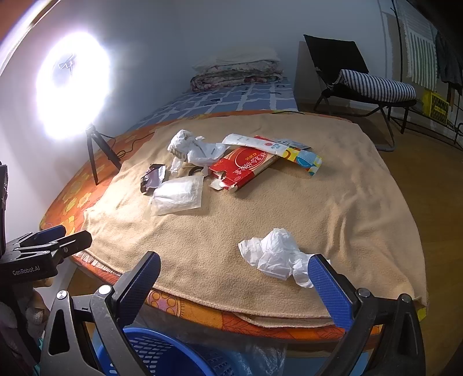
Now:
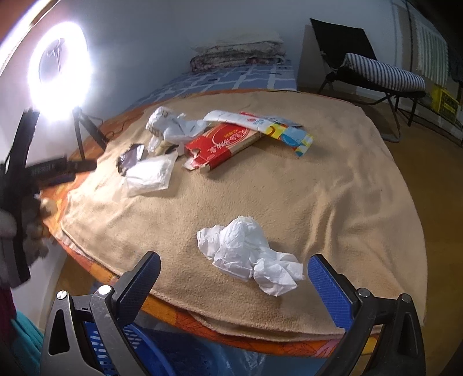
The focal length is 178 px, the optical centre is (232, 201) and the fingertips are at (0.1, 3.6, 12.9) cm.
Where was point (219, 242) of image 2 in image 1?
[261, 250]
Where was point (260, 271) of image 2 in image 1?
[299, 268]
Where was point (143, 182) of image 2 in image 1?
[174, 201]
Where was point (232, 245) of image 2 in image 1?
[275, 251]
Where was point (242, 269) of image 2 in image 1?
[284, 269]
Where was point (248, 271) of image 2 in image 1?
[288, 270]
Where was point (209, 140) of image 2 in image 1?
[232, 162]
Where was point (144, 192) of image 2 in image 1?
[176, 210]
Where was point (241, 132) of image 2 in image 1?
[260, 156]
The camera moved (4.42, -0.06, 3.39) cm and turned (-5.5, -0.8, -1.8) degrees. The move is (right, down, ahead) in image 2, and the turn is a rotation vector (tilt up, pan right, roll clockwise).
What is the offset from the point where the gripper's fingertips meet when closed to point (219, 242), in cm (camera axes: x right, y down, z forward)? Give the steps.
Match in image 1: (261, 250)
Lens distortion: small
Corrected for the turn = (261, 250) rotated by (5.5, 0.8, 1.8) degrees = (262, 233)
Parallax in x = 262 - 219 = 43 px
Pixels from centre = 262 - 232 = 30 px
Depth = (focal length * move right - pixels from centre * move ahead) / parallax = (178 * 4.42 - 30 * 3.39) / 43 = (786.76 - 101.7) / 43 = 685.06 / 43 = 15.9 cm
Right of the camera = (x - centre x) * depth / focal length = (219 - 232) * 15.9 / 178 = -1.2 cm
Down from the camera = (y - centre y) * depth / focal length = (242 - 201) * 15.9 / 178 = 3.7 cm
From the fingertips = (right, down, depth) - fingertips = (-1.2, 3.7, 15.9) - (0.1, 3.6, 12.9) = (-1.3, 0.1, 3.0) cm
Between the fingers? no
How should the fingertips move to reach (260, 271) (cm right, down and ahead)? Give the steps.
Match in image 1: (299, 268)
Lens distortion: too large to triangulate
Estimated depth: about 12.6 cm
Right of the camera: about 2.1 cm
Down from the camera: about 5.3 cm
From the fingertips = (right, down, depth) - fingertips = (2.1, 5.3, 12.6) - (0.1, 3.6, 12.9) = (2.0, 1.7, -0.3) cm
Between the fingers? maybe
